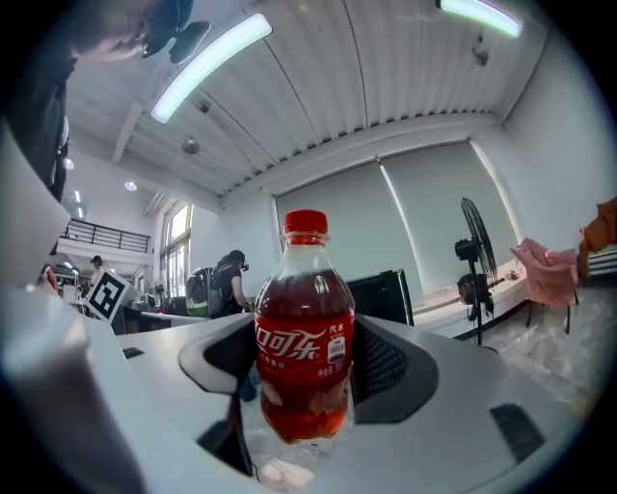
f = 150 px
Q: camera to the spot at pixel 400,145 distance pls
In meters, please. A rough figure will do.
A: 1.7 m.
Q: i need the depth for the spot at pixel 214,193
In meters, please. A rough figure will do.
A: 2.5 m.
Q: How far into the scene is the spot at pixel 366,269, counting from the camera in meters? A rough figure will do.
A: 1.7 m.
Q: At what distance from the camera does the spot at pixel 315,159 appear in meters? A rough figure will do.
A: 2.0 m.
Q: What's the depth of the spot at pixel 374,217 in this frame in meters? A rough figure will do.
A: 1.8 m.
Q: Farther one, the spot at pixel 281,144 or the spot at pixel 237,293?
A: The spot at pixel 281,144.
Q: How far does the spot at pixel 400,145 sit from the spot at pixel 315,159 in meters? A rough figure will do.
A: 1.3 m.
Q: Between the spot at pixel 366,269 and the spot at pixel 237,293, how far is it in meters? A rough figure will do.
A: 1.5 m.
